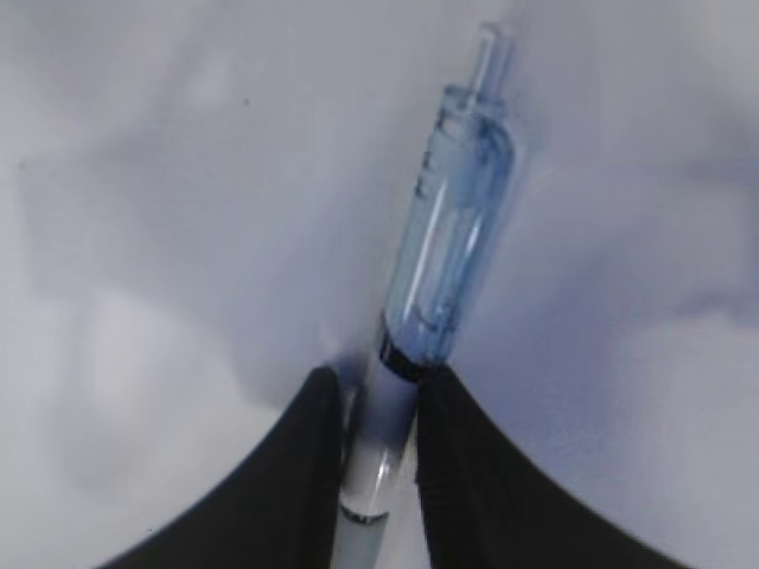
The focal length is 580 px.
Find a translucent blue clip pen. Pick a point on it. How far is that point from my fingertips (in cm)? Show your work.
Where the fingertips would meet: pixel (376, 383), depth: about 12.1 cm
Translucent blue clip pen: pixel (463, 186), depth: about 10.1 cm
Ahead = object depth - fingertip depth = 10.1 - 12.1 = -2.0 cm
Right of the fingertips: about 1.5 cm
Down from the fingertips: about -3.8 cm
Straight-line distance = sqrt(ahead^2 + right^2 + down^2) = sqrt((-2.0)^2 + 1.5^2 + (-3.8)^2) = 4.5 cm
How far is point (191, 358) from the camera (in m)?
0.123
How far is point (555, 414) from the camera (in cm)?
12.0
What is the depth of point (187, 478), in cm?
13.0
